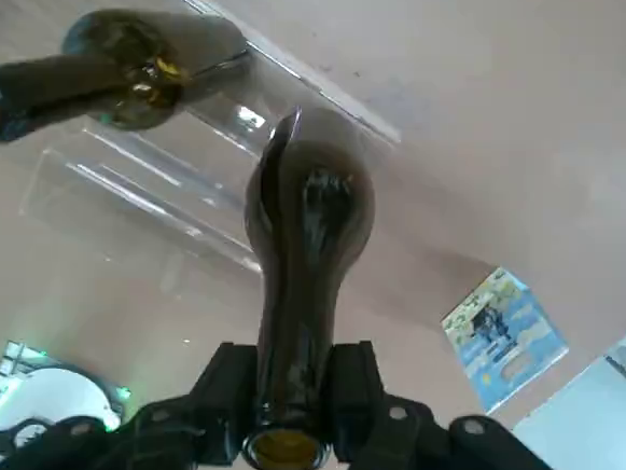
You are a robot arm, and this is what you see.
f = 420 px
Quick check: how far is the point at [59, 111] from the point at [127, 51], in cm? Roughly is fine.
About 7cm apart.
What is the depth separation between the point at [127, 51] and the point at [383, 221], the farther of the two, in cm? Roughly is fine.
Depth difference is 31cm.
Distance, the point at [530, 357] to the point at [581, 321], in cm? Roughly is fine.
Around 21cm.
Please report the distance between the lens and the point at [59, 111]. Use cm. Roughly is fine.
It's 19cm away.
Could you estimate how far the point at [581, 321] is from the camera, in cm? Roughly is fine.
60cm, roughly.
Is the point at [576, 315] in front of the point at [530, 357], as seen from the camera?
no
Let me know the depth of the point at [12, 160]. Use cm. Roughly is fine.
It's roughly 53cm from the lens.
